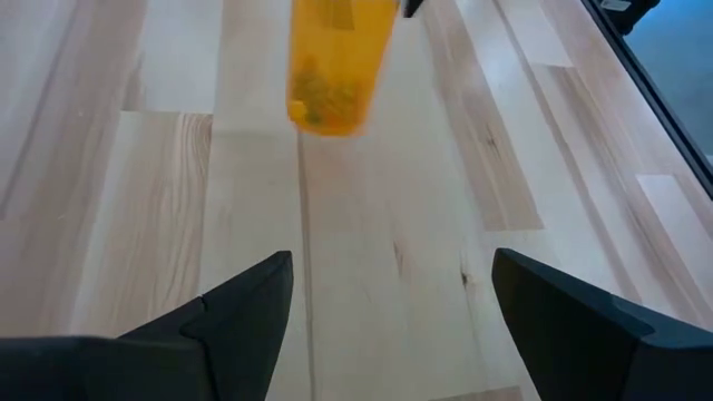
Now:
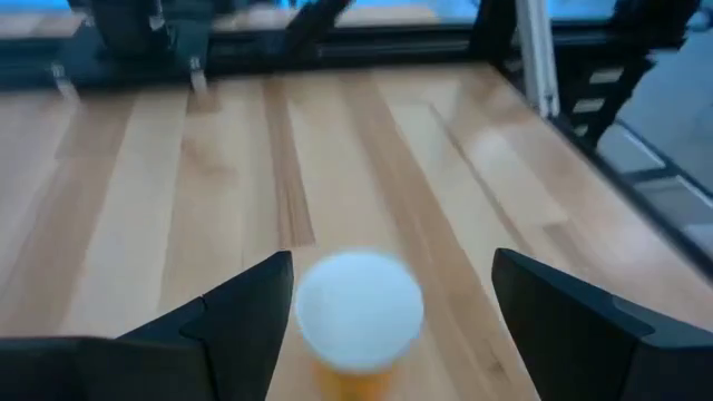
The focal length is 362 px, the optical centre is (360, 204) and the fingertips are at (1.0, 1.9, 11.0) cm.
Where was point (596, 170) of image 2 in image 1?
[625, 61]
